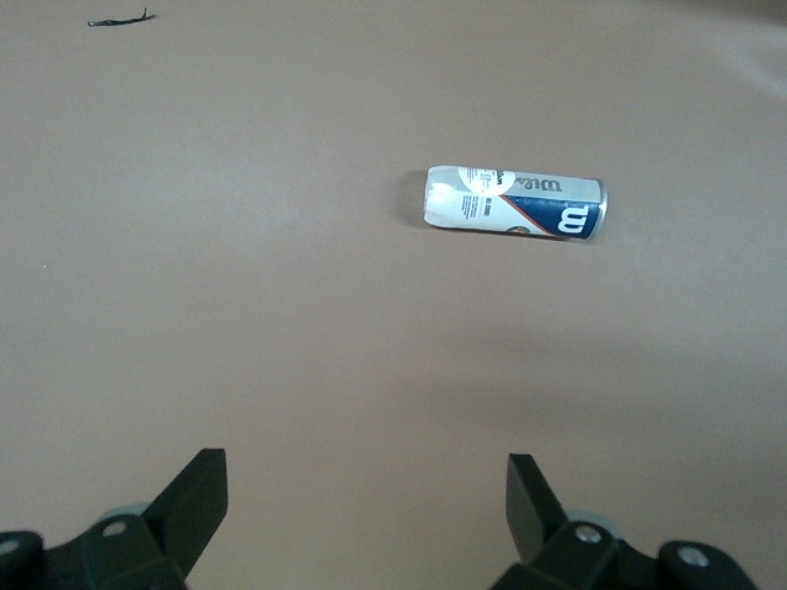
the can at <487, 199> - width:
7.3cm
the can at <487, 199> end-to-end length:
21.4cm
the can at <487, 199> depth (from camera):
56.4cm
